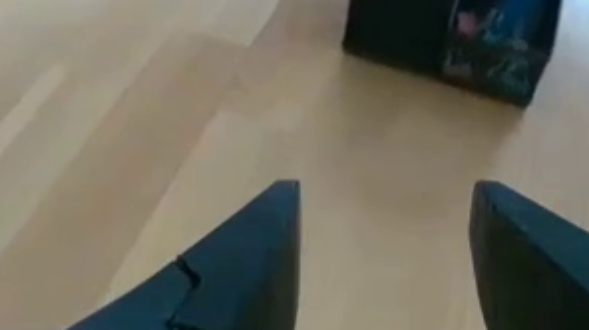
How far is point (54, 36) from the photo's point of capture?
0.355 meters

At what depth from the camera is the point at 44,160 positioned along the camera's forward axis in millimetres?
306

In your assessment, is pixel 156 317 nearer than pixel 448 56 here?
Yes

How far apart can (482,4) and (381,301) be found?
162 millimetres

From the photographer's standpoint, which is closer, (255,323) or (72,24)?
(255,323)

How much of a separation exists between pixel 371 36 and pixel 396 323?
15.0cm

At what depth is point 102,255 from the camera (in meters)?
0.279

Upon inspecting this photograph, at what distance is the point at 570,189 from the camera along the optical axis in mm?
307

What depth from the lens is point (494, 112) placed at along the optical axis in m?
0.334

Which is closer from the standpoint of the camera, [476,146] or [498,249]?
[498,249]

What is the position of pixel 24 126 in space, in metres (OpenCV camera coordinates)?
(-0.131, -0.020, 0.317)

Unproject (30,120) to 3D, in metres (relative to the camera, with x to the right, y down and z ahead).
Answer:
(-0.129, -0.023, 0.319)

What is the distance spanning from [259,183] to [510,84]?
0.140 m

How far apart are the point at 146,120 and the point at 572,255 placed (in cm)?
27.0

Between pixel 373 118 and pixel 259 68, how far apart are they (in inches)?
2.67

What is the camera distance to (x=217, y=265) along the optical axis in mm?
75

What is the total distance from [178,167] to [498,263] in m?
0.233

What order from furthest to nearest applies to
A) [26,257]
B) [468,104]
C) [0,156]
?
[468,104] → [0,156] → [26,257]

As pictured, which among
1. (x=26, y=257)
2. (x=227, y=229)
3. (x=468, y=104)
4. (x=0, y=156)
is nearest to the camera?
(x=227, y=229)

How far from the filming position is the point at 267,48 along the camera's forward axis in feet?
1.165

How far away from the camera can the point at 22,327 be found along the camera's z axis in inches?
10.23

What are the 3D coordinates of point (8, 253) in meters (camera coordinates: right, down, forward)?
(-0.119, 0.036, 0.278)

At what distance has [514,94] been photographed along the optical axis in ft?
1.086
